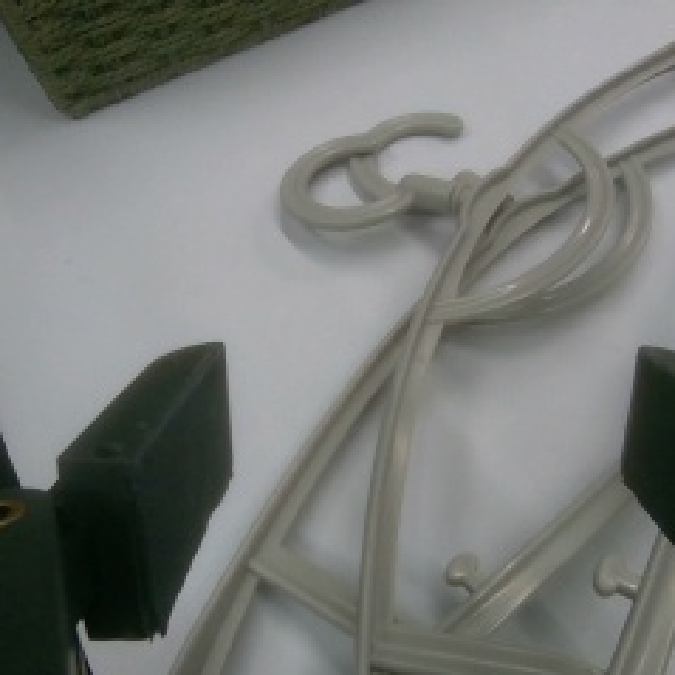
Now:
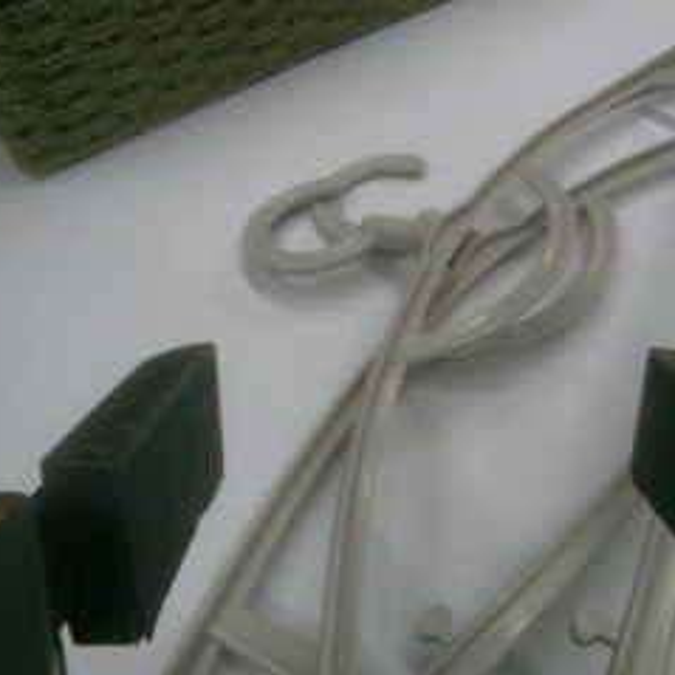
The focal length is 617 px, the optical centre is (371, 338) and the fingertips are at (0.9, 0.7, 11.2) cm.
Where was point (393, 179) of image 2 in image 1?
[431, 137]
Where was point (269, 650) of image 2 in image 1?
[305, 585]
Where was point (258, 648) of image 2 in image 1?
[295, 582]
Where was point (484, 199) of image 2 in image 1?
[522, 164]
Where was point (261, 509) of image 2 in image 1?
[296, 459]
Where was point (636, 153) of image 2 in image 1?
out of view
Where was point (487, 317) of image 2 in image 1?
[518, 285]
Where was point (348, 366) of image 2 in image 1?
[384, 322]
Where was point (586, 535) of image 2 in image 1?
[609, 496]
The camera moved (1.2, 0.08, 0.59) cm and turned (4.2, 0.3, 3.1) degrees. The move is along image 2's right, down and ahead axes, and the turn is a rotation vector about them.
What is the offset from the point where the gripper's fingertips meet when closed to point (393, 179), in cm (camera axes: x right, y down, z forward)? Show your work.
Same point in image 1: (431, 137)
Lens distortion: small
With the camera's turn undone = (431, 137) rotated by (-4.2, -0.3, -3.1) degrees = (417, 183)
Disparity in x = 417 - 393 = 24 px
Pixels from centre = 417 - 371 = 46 px
Depth = (focal length * move right - pixels from centre * move ahead) / disparity = (617 * 1.2 - 46 * 0.59) / 24 = (740.4 - 27.14) / 24 = 713.26 / 24 = 29.7 cm
Right of the camera = (x - centre x) * depth / focal length = (393 - 371) * 29.7 / 617 = 1.1 cm
Down from the camera = (y - centre y) * depth / focal length = (179 - 338) * 29.7 / 617 = -7.7 cm
From the fingertips = (right, down, depth) - fingertips = (1.1, -7.7, 29.7) - (0.9, 0.7, 11.2) = (0.2, -8.4, 18.5) cm
Between the fingers? no
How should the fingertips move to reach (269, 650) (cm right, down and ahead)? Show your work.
Same point in image 1: (305, 585)
Lens distortion: small
With the camera's turn undone = (305, 585) rotated by (-4.2, -0.3, -3.1) degrees = (315, 643)
Disparity in x = 315 - 269 = 46 px
Pixels from centre = 315 - 371 = -56 px
Depth = (focal length * move right - pixels from centre * move ahead) / disparity = (617 * 1.2 - (-56) * 0.59) / 46 = (740.4 - (-33.04)) / 46 = 773.44 / 46 = 16.8 cm
Right of the camera = (x - centre x) * depth / focal length = (269 - 371) * 16.8 / 617 = -2.8 cm
Down from the camera = (y - centre y) * depth / focal length = (650 - 338) * 16.8 / 617 = 8.5 cm
From the fingertips = (right, down, depth) - fingertips = (-2.8, 8.5, 16.8) - (0.9, 0.7, 11.2) = (-3.7, 7.8, 5.6) cm
Between the fingers? no
